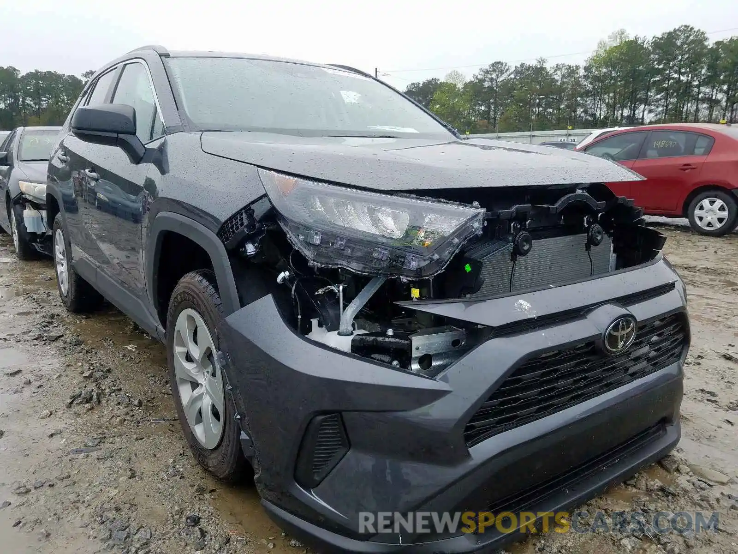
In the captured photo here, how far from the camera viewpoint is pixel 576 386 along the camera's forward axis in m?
1.63

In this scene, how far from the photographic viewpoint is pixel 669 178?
7.62 m

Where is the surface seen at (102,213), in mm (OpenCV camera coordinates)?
(-1403, -334, 2920)

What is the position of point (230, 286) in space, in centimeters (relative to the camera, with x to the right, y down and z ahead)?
(-43, 3, 171)

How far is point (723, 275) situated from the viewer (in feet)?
17.9

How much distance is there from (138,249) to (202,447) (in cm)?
94

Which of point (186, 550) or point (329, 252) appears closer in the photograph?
point (329, 252)

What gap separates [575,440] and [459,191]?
80 centimetres

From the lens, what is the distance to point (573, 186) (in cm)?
184

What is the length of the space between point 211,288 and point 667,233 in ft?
25.0

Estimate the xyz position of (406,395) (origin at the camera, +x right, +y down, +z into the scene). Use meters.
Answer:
(0.09, 0.30, 1.39)

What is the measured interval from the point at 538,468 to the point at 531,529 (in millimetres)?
204

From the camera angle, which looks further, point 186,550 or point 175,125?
point 175,125

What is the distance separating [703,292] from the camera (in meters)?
4.88

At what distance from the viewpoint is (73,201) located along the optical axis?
3.51 m

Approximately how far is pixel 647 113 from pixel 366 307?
6770 cm

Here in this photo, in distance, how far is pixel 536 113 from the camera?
65.8m

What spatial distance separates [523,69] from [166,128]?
8016 cm

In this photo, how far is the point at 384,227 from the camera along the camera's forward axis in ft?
4.96

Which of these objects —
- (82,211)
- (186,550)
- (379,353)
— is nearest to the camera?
(379,353)

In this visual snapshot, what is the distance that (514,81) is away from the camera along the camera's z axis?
236 feet

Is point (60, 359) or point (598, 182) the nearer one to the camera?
point (598, 182)

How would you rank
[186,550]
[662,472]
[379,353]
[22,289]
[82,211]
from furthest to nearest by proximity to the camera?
[22,289] → [82,211] → [662,472] → [186,550] → [379,353]
